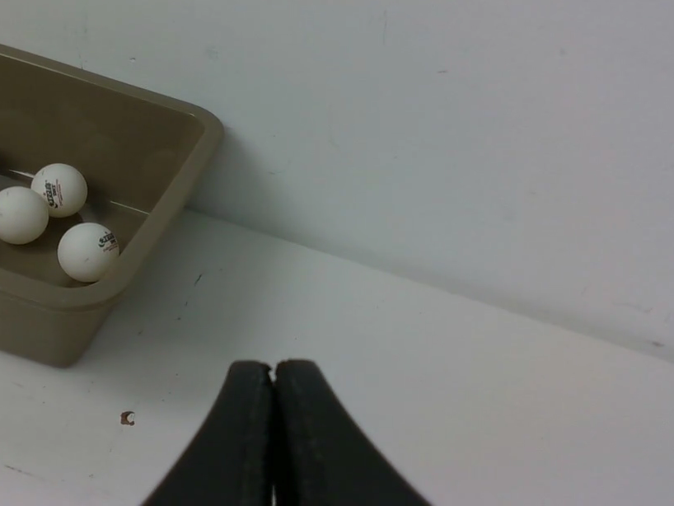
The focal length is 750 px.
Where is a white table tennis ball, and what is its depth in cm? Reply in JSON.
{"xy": [89, 249], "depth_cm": 48.9}
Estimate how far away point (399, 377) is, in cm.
49.9
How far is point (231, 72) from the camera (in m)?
0.529
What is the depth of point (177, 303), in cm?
51.5
